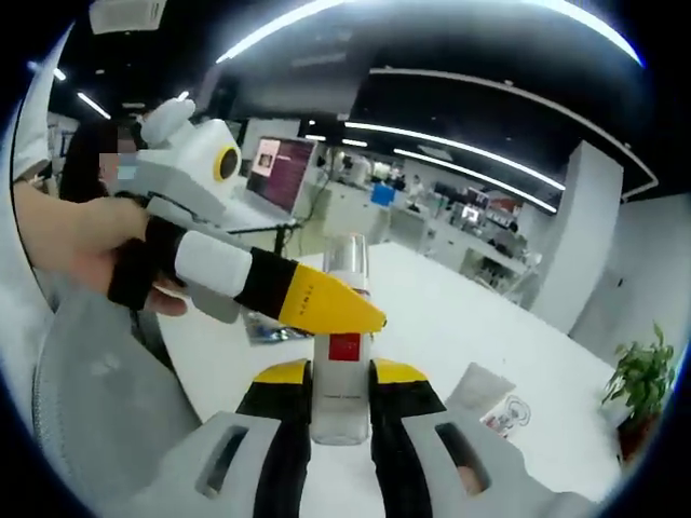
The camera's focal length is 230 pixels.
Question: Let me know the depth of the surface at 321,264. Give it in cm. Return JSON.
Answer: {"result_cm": 76.8}

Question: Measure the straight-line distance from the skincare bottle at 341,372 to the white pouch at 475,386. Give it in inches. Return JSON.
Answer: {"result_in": 6.7}

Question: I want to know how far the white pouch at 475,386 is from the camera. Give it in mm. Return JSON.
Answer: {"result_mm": 174}

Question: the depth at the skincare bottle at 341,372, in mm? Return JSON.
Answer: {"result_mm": 98}

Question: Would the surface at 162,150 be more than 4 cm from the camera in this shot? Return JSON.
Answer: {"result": true}

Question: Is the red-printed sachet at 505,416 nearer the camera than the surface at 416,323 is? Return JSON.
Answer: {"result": true}

